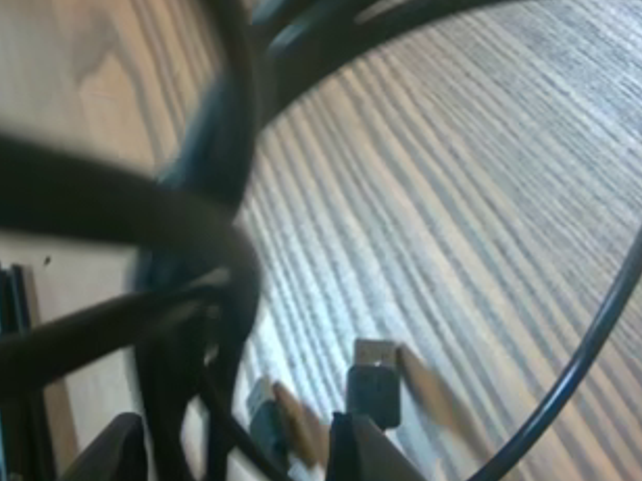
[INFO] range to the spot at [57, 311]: 335 mm
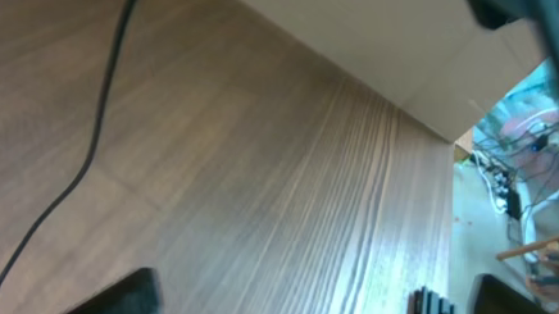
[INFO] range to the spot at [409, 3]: 695 mm
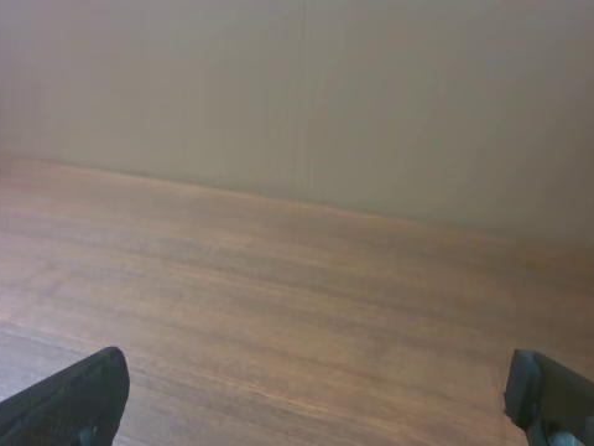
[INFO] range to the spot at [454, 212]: 599 mm
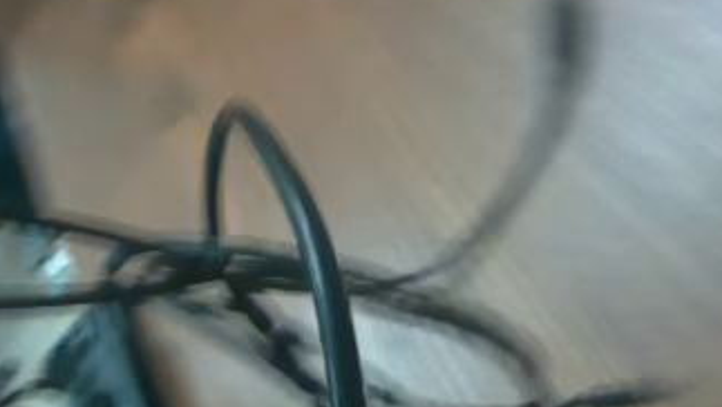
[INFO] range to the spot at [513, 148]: 319 mm
